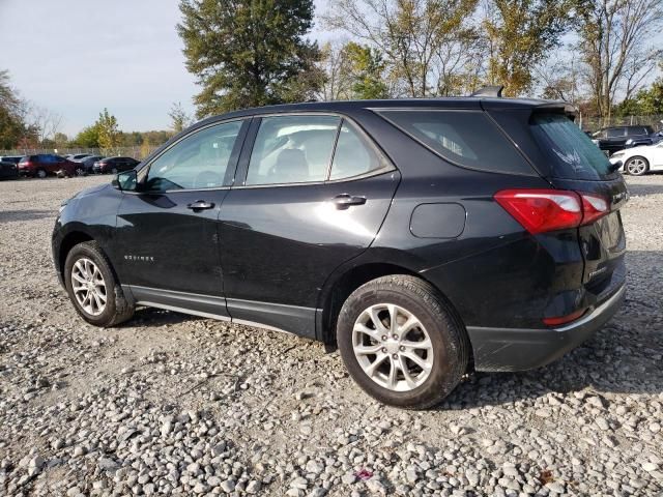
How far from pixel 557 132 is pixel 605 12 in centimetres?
3963

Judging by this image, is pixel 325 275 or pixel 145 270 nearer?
pixel 325 275

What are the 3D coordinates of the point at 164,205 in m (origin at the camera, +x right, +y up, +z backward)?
(-1.24, 0.32, -3.86)

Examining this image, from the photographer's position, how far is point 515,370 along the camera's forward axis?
9.11ft

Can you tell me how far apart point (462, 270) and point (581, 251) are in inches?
23.8

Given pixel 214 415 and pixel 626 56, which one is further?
pixel 626 56

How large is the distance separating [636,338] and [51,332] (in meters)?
4.68

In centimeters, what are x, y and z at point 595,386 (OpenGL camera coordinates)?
(161, -84, -316)

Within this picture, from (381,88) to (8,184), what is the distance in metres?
21.3

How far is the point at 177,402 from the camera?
3199 millimetres

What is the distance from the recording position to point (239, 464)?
2574mm

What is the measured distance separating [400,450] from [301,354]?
1336mm

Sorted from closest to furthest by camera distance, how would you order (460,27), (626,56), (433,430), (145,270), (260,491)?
1. (260,491)
2. (433,430)
3. (145,270)
4. (460,27)
5. (626,56)

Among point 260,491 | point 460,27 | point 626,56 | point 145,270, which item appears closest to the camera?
point 260,491

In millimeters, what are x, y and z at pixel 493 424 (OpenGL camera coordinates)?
(887, -961, -2836)

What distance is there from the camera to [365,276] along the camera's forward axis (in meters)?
3.13

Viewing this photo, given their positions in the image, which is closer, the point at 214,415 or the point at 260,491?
the point at 260,491

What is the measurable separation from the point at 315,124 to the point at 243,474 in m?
2.11

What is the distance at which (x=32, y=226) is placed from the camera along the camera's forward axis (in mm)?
11492

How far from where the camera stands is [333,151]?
3223 millimetres

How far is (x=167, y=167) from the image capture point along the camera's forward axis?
4.02 meters

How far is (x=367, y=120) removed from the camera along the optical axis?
3119mm

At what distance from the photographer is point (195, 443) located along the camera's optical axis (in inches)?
108
